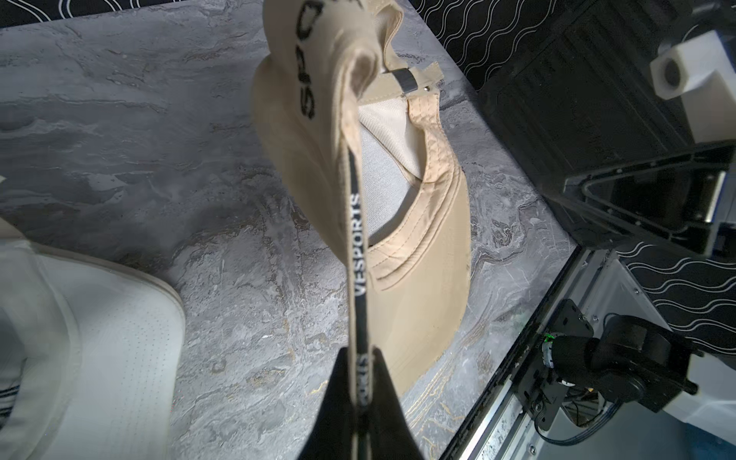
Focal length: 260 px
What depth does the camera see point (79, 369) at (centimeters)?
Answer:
approximately 21.0 cm
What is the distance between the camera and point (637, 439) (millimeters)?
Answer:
approximately 413 mm
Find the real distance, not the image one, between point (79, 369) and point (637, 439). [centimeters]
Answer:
approximately 73.4 cm
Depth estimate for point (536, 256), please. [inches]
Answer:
approximately 18.6 in
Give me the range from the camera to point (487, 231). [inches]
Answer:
approximately 17.8 in
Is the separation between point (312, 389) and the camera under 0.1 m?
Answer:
no
